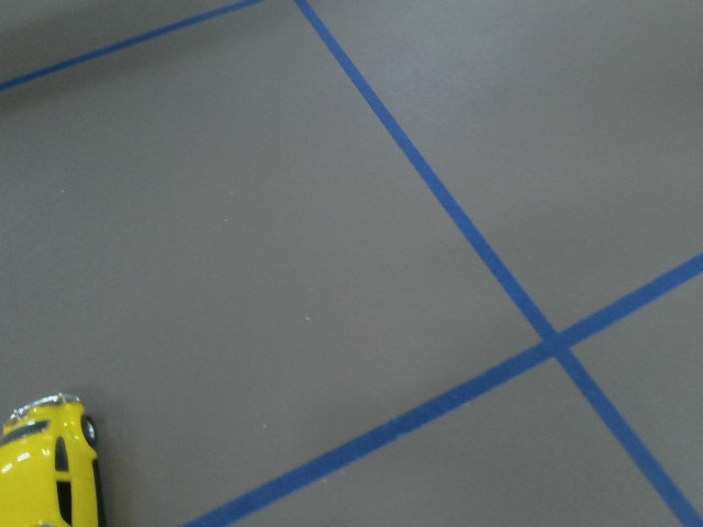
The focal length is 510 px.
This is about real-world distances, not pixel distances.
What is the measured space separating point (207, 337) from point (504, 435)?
0.177m

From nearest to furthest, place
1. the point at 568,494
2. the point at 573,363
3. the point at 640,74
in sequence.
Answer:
the point at 568,494 < the point at 573,363 < the point at 640,74

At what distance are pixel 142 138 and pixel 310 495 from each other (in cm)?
29.6

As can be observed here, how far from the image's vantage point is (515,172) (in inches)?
13.92

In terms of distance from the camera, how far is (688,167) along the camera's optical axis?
1.132 ft

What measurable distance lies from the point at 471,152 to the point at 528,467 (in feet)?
0.706

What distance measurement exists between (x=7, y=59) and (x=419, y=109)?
1.281 feet

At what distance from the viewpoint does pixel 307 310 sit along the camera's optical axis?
31.0 centimetres

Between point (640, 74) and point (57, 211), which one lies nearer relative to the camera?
point (57, 211)

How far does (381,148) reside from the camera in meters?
0.376

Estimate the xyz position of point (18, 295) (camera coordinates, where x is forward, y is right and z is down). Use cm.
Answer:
(33.1, -21.9, 2.2)

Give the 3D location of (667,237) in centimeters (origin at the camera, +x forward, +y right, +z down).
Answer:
(31.7, 19.8, -1.5)

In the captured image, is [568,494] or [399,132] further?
[399,132]

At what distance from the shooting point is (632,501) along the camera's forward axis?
241 millimetres

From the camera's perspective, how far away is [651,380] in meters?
0.271

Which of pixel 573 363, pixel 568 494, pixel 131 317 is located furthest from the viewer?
pixel 131 317

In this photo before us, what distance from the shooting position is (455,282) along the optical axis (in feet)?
1.024

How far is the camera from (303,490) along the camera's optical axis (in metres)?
0.255

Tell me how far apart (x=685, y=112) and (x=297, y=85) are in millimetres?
298

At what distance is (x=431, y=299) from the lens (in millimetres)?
307

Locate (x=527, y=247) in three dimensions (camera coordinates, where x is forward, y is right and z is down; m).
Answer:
(0.321, 0.111, -0.009)

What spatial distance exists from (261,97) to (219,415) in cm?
25.8

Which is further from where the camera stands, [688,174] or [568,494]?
[688,174]
